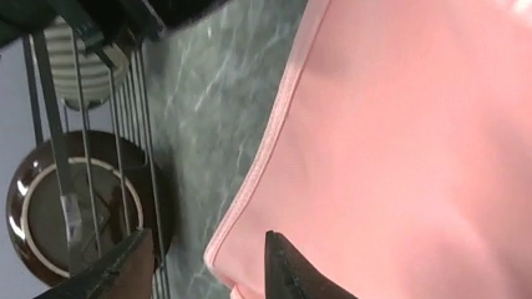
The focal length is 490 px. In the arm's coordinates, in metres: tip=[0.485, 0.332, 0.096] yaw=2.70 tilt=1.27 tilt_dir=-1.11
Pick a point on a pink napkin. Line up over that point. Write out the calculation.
Pink napkin: pixel (434, 162)
Spot straight below the gripper: (405, 214)
Offset right in the image ≈ 0.011 m
Offset up in the image ≈ 0.021 m
Image right, in the arm's axes = (cos(yaw), sin(yaw)) = (cos(2.70), sin(2.70)) = (-0.904, 0.427)
Image up, in the arm's axes = (-sin(yaw), cos(yaw)) = (-0.427, -0.904)
Move = offset right · image right + offset up · image up = 0.011 · (-0.904, 0.427) + 0.021 · (-0.427, -0.904) = (-0.019, -0.014) m
Target = tip + move = (0.485, 0.332) + (-0.019, -0.014) = (0.466, 0.318) m
Distance to move = √((-0.019)² + (-0.014)²) = 0.024 m
Lined up already (within 0.02 m)? 0.024 ≥ 0.02, so no
